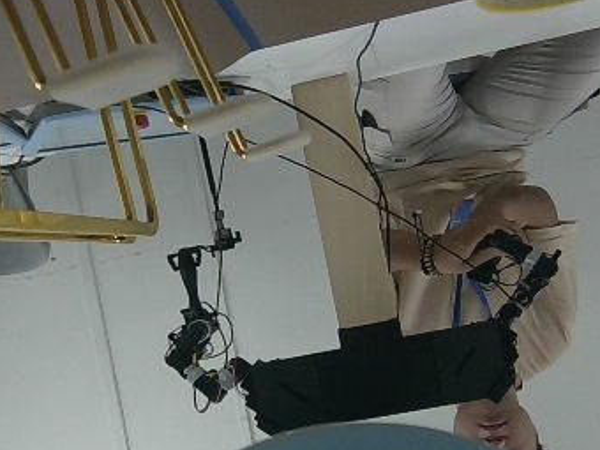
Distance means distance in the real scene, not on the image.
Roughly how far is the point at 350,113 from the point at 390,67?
0.107 meters

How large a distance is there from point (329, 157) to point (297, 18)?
0.650 m

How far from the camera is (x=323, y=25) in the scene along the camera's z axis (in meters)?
0.679

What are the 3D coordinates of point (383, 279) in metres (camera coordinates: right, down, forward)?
(0.132, 0.087, 1.289)

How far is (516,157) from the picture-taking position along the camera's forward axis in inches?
67.94

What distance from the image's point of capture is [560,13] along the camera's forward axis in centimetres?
121.1

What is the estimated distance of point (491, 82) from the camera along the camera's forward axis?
1.653 m

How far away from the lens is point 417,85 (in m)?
1.478

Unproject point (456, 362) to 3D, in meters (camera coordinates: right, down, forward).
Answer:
(0.244, 0.215, 1.263)

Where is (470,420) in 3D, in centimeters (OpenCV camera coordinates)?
(36.3, 41.8, 171.8)

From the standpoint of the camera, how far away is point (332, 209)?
1.296 metres

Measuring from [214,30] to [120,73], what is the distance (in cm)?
47.3

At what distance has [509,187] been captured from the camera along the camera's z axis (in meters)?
1.708

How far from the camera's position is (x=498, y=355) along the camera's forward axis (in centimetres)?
125.8

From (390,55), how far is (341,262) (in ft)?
1.059

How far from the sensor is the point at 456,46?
1.291 m
